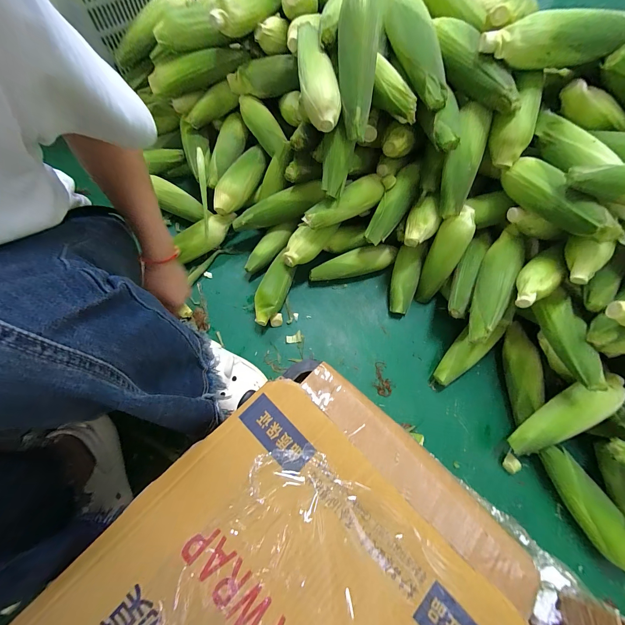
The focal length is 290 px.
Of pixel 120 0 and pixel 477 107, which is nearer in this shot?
pixel 477 107

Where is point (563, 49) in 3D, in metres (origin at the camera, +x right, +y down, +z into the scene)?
(0.390, -0.409, 0.444)

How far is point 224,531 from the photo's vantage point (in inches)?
10.70

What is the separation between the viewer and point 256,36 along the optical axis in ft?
1.939

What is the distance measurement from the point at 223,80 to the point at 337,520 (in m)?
0.856

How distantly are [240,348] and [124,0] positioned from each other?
82.8cm

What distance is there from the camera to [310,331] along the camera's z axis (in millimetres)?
652

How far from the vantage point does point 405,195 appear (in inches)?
23.77

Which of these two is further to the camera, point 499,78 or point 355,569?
point 499,78

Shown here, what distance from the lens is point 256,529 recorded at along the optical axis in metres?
0.272

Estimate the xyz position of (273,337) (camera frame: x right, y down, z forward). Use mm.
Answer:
(-88, 55, 640)

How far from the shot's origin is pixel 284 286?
0.637 metres

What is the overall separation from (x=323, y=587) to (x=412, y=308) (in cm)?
54.6

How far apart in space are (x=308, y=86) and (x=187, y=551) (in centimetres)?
64.9

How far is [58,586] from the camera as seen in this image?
0.828 feet

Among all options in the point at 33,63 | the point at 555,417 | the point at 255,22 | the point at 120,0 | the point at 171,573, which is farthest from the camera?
the point at 120,0

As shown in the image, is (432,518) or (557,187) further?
(557,187)

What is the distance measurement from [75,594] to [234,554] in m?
0.138

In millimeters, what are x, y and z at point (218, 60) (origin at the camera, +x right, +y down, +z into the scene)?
(-208, -557, 630)

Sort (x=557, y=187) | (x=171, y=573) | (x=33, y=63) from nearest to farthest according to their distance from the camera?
1. (x=33, y=63)
2. (x=171, y=573)
3. (x=557, y=187)

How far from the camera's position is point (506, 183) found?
21.26 inches

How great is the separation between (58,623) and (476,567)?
14.64 inches

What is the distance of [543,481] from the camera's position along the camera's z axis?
0.561 meters
